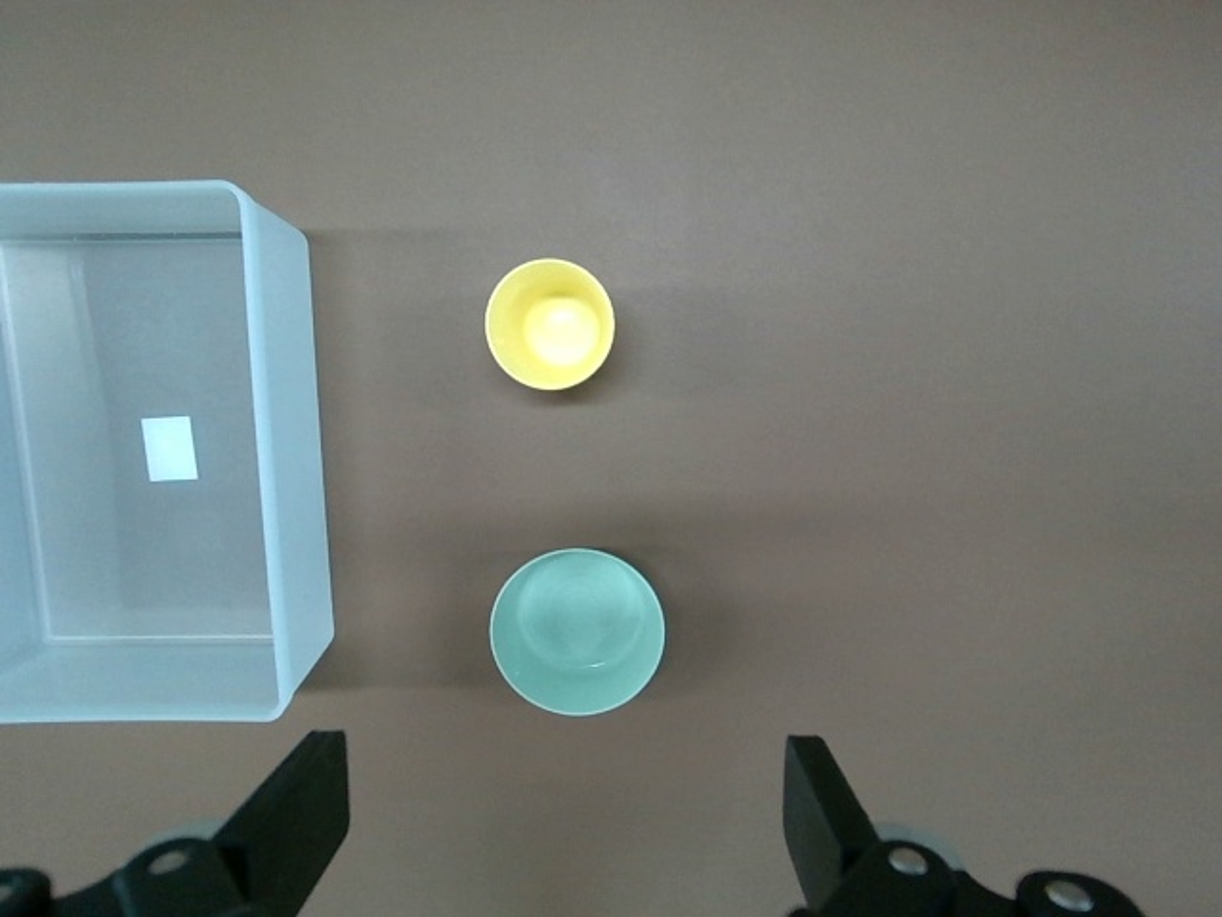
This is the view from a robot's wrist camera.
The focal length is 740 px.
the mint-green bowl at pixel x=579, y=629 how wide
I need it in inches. The span of the mint-green bowl at pixel x=579, y=629 from edge to edge is 4.8 in.
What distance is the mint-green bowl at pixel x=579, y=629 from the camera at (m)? The depth of the mint-green bowl at pixel x=579, y=629 is 0.554 m.
